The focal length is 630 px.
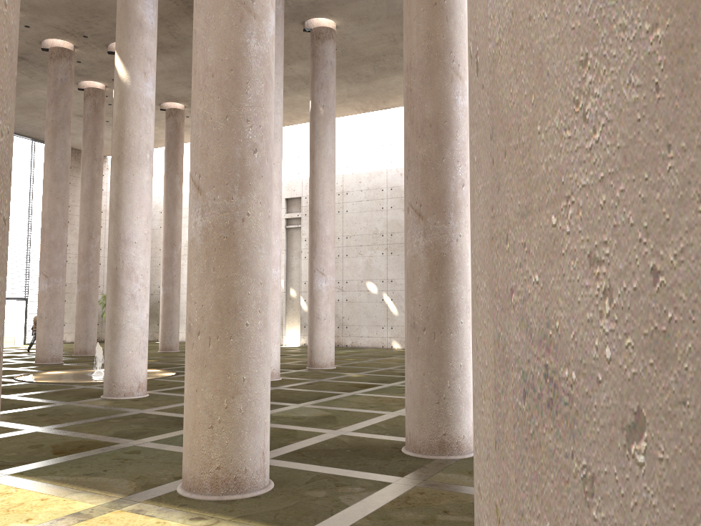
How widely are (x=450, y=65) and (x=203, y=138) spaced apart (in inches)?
128

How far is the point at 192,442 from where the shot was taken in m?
5.68

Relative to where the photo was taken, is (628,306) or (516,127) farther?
(516,127)

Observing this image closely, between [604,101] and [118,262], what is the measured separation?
12116mm

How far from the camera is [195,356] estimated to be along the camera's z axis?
5725 millimetres

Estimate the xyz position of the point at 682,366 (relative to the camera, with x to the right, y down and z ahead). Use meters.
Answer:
(0.53, 0.17, 1.02)

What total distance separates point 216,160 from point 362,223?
23977 mm

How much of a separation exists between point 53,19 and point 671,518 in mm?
22050

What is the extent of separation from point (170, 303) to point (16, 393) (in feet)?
44.7

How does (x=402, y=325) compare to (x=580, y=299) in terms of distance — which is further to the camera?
(x=402, y=325)

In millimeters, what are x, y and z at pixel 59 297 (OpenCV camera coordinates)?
(-9311, 1099, 20316)

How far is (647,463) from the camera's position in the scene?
3.37ft

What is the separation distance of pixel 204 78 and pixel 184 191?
100 feet

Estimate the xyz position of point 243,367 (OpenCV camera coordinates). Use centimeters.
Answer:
(-96, 94, 570)

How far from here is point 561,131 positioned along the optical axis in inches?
45.2

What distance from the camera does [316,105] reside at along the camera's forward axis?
19081mm

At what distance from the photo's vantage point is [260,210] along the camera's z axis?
5.91 m

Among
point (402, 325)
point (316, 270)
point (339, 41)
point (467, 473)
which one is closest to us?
point (467, 473)

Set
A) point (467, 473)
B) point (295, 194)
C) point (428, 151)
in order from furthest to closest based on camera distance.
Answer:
1. point (295, 194)
2. point (428, 151)
3. point (467, 473)

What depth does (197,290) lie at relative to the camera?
5764 millimetres

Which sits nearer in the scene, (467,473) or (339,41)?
(467,473)

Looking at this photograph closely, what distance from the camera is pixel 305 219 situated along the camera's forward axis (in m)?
31.3

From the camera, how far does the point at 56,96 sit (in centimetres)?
2062
